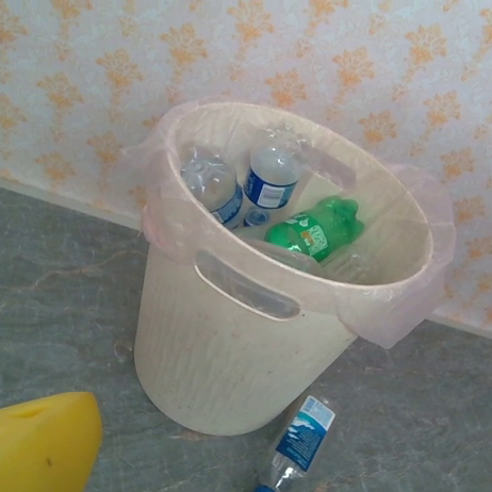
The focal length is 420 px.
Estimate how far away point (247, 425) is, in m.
0.477
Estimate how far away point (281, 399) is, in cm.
44.9
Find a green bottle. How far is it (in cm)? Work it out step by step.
Location: (316, 231)
Endpoints: (305, 211), (328, 255)
Span in the image = sqrt((328 - 305)^2 + (255 - 211)^2) = 50 px
Actual span: about 5.4 cm
Depth = focal length * actual span / span in the image = 420 * 5.4 / 50 = 45.4 cm
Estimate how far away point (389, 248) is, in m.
0.461
